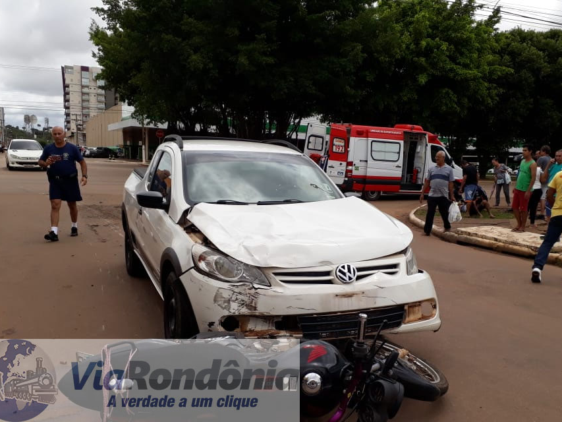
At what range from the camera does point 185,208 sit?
3.81m

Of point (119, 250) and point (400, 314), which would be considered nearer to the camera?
point (400, 314)

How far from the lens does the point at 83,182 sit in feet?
27.1

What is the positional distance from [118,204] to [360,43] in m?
11.6

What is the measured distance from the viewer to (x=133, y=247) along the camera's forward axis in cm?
564

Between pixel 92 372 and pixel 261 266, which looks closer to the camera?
pixel 92 372

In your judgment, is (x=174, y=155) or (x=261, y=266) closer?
(x=261, y=266)

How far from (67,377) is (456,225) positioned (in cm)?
954

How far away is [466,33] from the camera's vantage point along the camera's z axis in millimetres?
24087

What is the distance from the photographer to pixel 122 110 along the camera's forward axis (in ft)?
218

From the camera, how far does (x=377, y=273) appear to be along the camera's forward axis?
3.23 m

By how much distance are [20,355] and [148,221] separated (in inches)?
72.7

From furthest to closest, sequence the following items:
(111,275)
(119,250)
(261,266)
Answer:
1. (119,250)
2. (111,275)
3. (261,266)

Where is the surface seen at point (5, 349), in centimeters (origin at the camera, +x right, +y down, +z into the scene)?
(-161, 81, 293)

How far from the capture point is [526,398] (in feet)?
10.6

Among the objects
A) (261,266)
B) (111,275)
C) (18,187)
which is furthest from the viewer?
(18,187)

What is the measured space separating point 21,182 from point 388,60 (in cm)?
1552

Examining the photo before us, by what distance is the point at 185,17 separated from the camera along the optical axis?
56.1 feet

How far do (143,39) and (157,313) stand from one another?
15.9 m

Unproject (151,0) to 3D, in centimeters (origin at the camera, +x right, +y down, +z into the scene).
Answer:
(-452, -734, 1746)

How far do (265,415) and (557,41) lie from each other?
3574 centimetres

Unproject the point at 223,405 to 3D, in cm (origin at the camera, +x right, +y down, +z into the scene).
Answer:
(-29, 96, 246)

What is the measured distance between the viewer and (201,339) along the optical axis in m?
2.74
